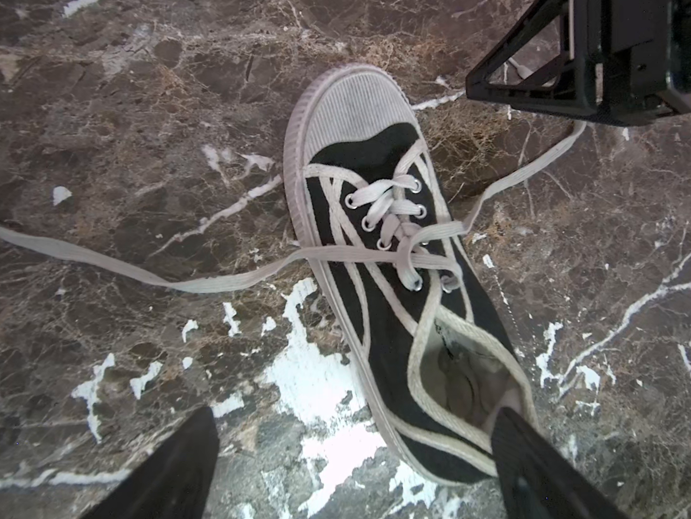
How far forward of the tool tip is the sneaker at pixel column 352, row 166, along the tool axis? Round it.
0.13 m
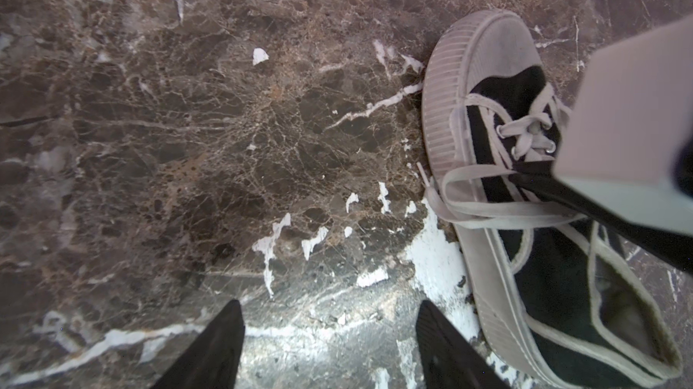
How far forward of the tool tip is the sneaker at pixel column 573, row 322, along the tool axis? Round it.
0.03 m
